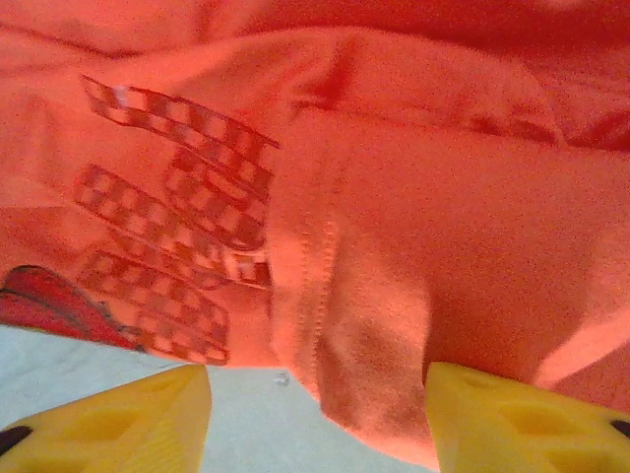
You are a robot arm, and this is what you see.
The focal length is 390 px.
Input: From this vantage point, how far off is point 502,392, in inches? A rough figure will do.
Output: 3 inches
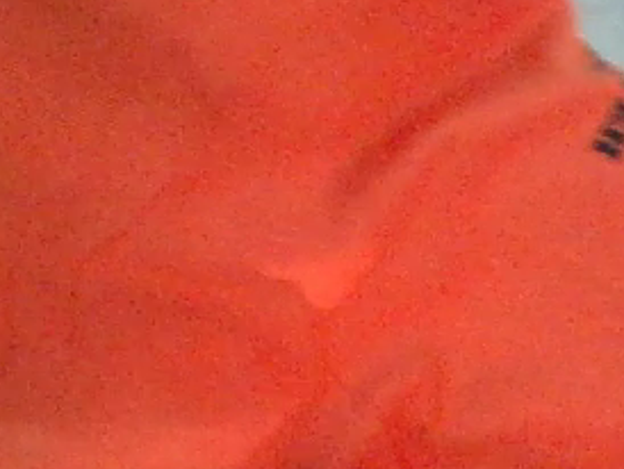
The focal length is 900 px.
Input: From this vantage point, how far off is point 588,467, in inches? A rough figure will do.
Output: 8 inches
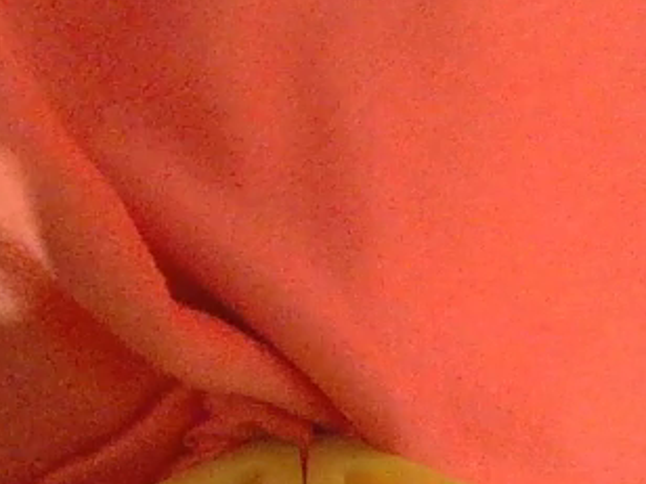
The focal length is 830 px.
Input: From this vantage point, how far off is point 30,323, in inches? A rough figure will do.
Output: 3 inches
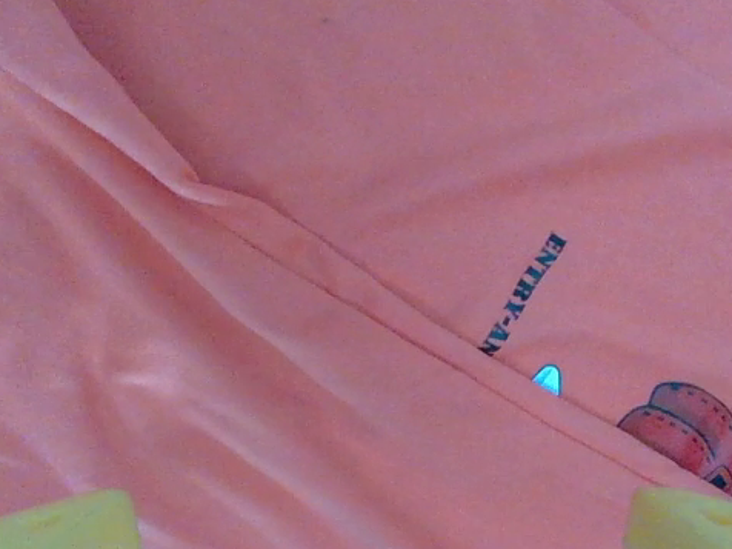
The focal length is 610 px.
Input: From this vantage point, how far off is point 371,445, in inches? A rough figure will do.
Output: 7 inches
